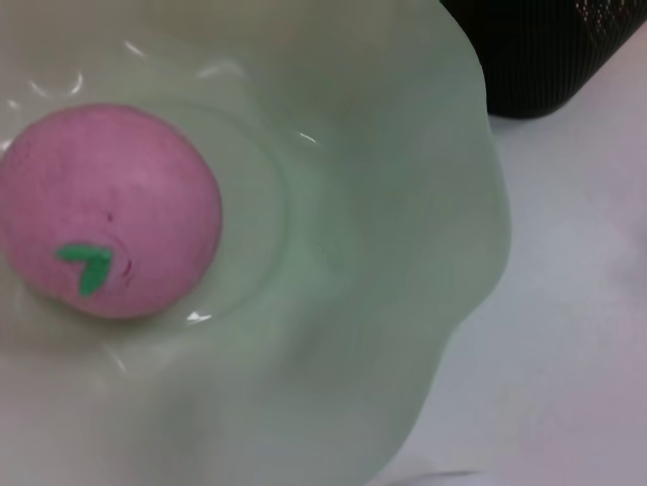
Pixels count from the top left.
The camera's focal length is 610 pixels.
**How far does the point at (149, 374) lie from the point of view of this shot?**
~209 mm.

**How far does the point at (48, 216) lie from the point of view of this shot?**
~169 mm.

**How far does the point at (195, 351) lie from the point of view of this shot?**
~214 mm.

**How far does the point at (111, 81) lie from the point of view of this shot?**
~242 mm.

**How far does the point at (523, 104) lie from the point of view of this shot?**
~263 mm.

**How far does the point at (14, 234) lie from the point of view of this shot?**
~174 mm.

